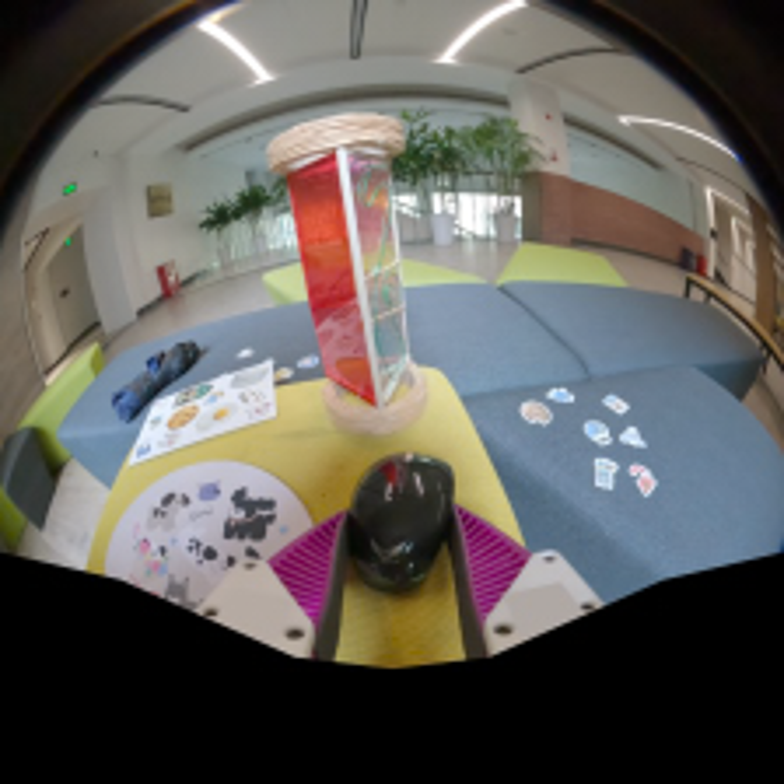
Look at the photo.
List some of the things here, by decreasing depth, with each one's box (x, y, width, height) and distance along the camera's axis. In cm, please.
- green potted plant: [200, 200, 34, 66], 471.1 cm
- green potted plant: [231, 186, 42, 70], 470.7 cm
- green potted plant: [392, 108, 42, 134], 312.3 cm
- green potted plant: [462, 116, 84, 126], 294.7 cm
- green cushioned stool: [262, 259, 224, 45], 98.8 cm
- green cushioned stool: [497, 242, 129, 45], 98.5 cm
- rectangular white sticker sheet: [130, 360, 146, 106], 34.1 cm
- small paper sticker: [522, 399, 31, 28], 34.0 cm
- small paper sticker: [602, 396, 28, 17], 32.5 cm
- small paper sticker: [584, 420, 28, 28], 29.4 cm
- small paper sticker: [620, 427, 28, 21], 27.5 cm
- small paper sticker: [595, 458, 25, 32], 24.9 cm

